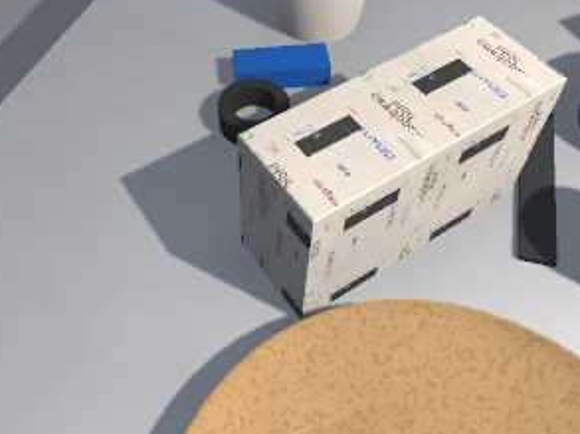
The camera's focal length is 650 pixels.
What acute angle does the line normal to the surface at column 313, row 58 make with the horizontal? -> 88°
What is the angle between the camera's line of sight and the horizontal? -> 55°
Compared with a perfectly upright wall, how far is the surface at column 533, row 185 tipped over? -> 90°
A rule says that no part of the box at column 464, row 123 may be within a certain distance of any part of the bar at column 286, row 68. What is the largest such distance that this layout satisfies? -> 8cm
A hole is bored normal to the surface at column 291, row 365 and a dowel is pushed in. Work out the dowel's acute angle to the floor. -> 62°
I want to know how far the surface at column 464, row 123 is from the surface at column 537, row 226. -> 12cm
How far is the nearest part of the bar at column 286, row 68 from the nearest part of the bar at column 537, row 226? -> 14cm
